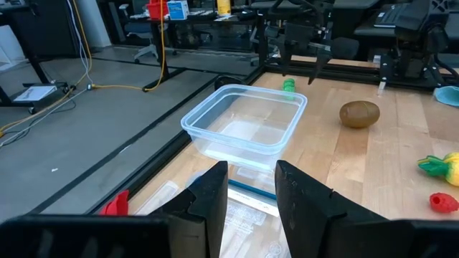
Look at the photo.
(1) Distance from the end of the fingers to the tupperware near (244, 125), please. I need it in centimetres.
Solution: About 35.0 cm
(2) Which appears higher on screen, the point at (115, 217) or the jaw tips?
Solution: The jaw tips
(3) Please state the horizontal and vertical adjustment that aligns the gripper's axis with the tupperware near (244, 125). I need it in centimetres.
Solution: Right by 1.3 cm, then down by 9.1 cm
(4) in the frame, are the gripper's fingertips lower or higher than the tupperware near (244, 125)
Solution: Lower
